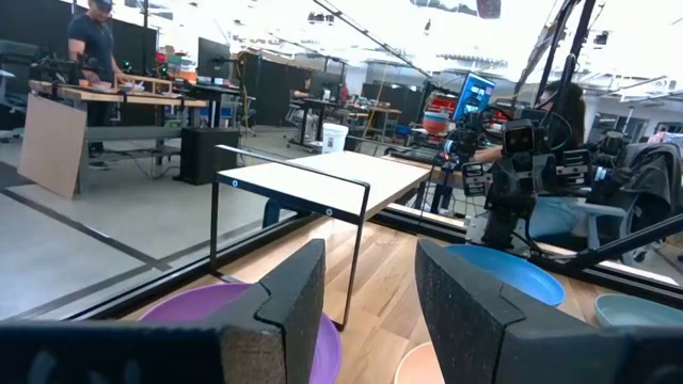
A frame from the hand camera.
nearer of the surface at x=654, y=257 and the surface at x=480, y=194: surface at x=480, y=194
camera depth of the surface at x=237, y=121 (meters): 4.69
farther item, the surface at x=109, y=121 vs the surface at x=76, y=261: surface at x=109, y=121
